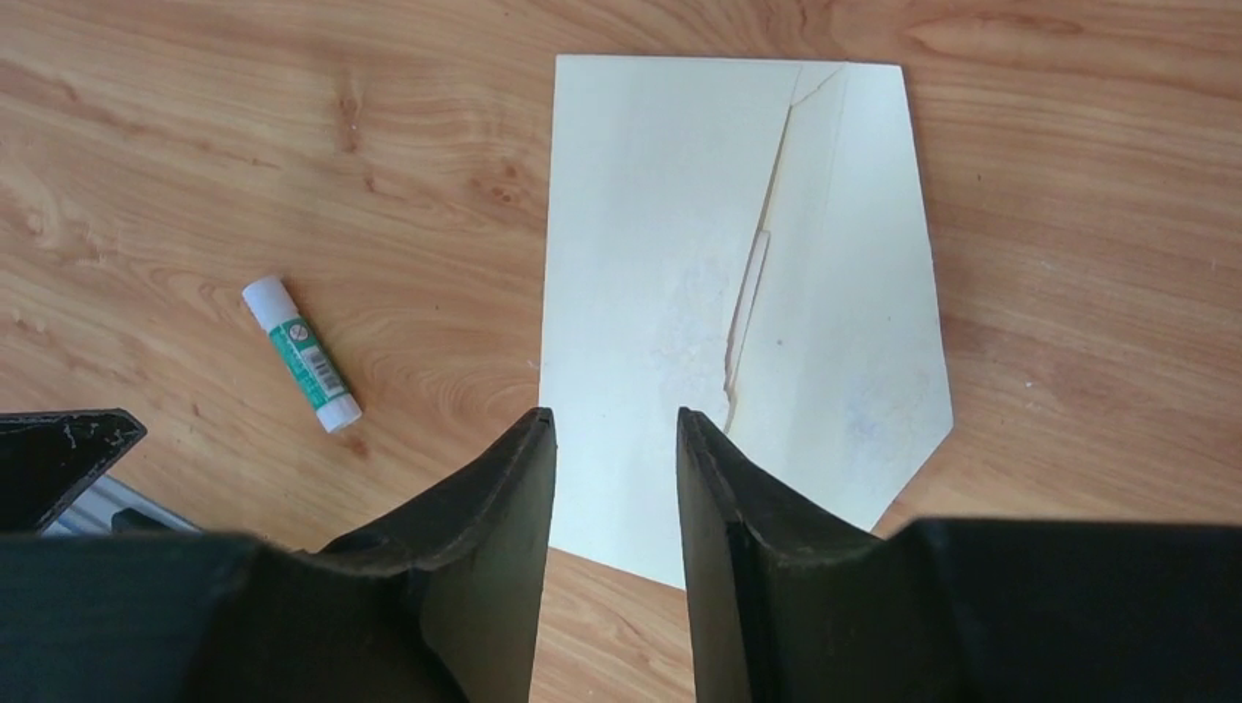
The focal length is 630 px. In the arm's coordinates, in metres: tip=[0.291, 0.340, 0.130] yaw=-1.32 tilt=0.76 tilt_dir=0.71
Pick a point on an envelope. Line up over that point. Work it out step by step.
Envelope: at (738, 284)
Where the gripper would land: (713, 336)
Offset right in the image ≈ 0.011 m
Offset up in the image ≈ 0.021 m
Image right, in the arm's axes = (cos(yaw), sin(yaw)) = (cos(-1.32), sin(-1.32)) = (0.248, -0.969)
Image up, in the arm's axes = (-sin(yaw), cos(yaw)) = (0.969, 0.248)
Move = offset right × image right + offset up × image up = 0.011 × (0.248, -0.969) + 0.021 × (0.969, 0.248) = (0.023, -0.005) m
Target = tip + move = (0.291, 0.340) + (0.023, -0.005) = (0.314, 0.335) m
Distance to move = √(0.023² + (-0.005)²) = 0.024 m
Lined up before the move (within 0.02 m)? 0.024 ≥ 0.02, so no
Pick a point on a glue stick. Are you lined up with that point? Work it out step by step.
Glue stick: at (270, 300)
Where the gripper would land: (713, 336)
Offset right in the image ≈ -0.227 m
Offset up in the image ≈ 0.005 m
Image right, in the arm's axes = (cos(yaw), sin(yaw)) = (cos(-1.32), sin(-1.32)) = (0.248, -0.969)
Image up, in the arm's axes = (-sin(yaw), cos(yaw)) = (0.969, 0.248)
Move = offset right × image right + offset up × image up = -0.227 × (0.248, -0.969) + 0.005 × (0.969, 0.248) = (-0.051, 0.221) m
Target = tip + move = (0.291, 0.340) + (-0.051, 0.221) = (0.240, 0.561) m
Distance to move = √((-0.051)² + 0.221²) = 0.227 m
Lined up (within 0.02 m)? 0.227 ≥ 0.02, so no
